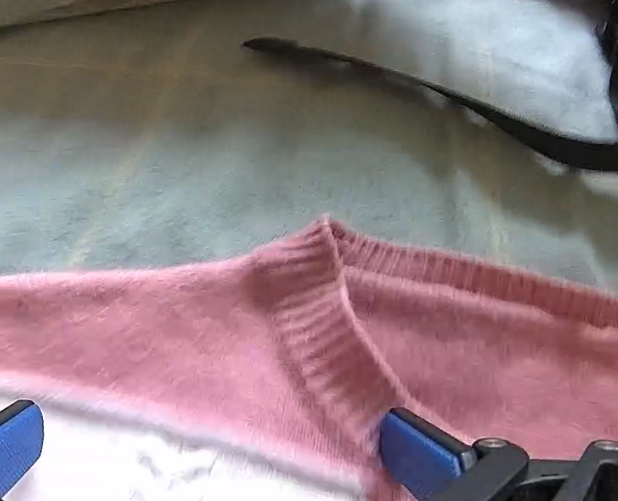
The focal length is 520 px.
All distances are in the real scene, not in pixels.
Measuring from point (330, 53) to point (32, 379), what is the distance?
0.192 m

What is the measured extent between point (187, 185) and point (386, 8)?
0.169 metres

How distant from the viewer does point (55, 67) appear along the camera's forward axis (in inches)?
9.50

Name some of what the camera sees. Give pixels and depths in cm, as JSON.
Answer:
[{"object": "collar", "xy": [323, 339], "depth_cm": 15.5}]

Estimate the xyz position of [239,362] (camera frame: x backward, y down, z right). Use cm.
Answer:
(-15.5, 3.4, -2.1)

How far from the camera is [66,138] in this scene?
0.213 metres

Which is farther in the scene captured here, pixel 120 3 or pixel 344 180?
pixel 120 3

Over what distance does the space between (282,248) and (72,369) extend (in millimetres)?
77

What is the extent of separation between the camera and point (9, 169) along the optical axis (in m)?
0.203

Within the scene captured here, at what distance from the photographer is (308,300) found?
0.160 m

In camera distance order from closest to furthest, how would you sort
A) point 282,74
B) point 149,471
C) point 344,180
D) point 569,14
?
point 149,471
point 344,180
point 282,74
point 569,14

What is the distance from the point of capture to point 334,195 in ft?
0.665

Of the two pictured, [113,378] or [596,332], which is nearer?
[113,378]

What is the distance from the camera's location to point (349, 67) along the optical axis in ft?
0.806

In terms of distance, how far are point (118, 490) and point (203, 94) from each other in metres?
0.174

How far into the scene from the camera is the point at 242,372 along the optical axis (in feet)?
0.503

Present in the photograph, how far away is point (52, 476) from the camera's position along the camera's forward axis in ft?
0.425

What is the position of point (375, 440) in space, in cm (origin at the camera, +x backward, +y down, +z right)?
(-14.5, 5.5, 2.1)
